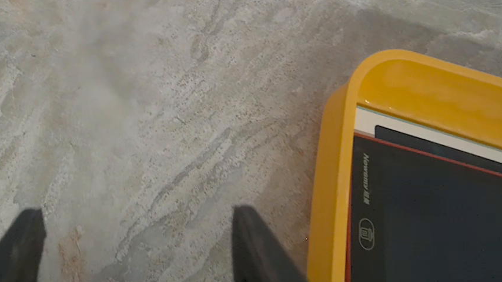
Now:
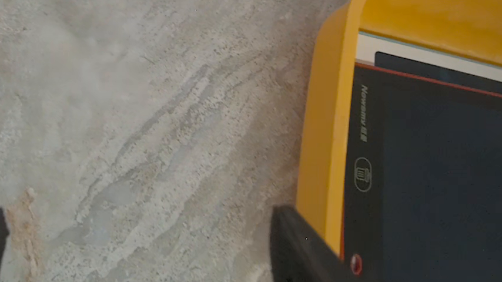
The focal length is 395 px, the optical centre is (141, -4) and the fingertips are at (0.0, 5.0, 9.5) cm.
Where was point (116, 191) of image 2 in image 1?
[151, 234]
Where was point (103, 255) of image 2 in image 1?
out of view
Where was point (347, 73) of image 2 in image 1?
[347, 142]
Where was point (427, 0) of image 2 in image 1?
[417, 83]
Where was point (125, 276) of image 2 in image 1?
out of view
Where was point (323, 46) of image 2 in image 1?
[328, 117]
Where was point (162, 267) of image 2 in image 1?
out of view
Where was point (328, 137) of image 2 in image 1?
[333, 197]
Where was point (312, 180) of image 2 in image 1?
[320, 233]
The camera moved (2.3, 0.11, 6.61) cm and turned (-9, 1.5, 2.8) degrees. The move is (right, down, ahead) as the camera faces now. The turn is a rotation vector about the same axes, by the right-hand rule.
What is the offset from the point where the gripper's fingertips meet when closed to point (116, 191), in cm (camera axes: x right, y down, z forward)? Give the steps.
Match in image 1: (151, 234)
Lens distortion: small, but non-square pixels can throw off triangulation
Estimated depth ≈ 26.1 cm
Right of the camera ≈ -1.6 cm
Down from the camera ≈ 12.0 cm
Offset = (right, down, depth) − fingertips = (-1.6, 12.0, 26.1) − (0.0, 5.0, 9.5) = (-1.6, 7.0, 16.6) cm
Between the fingers? no
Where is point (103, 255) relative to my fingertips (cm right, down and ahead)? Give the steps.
Match in image 1: out of view, so can't triangulate
Estimated depth ≈ 25.1 cm
Right of the camera ≈ -2.4 cm
Down from the camera ≈ 15.4 cm
Offset = (right, down, depth) − fingertips = (-2.4, 15.4, 25.1) − (0.0, 5.0, 9.5) = (-2.4, 10.4, 15.6) cm
Between the fingers? no
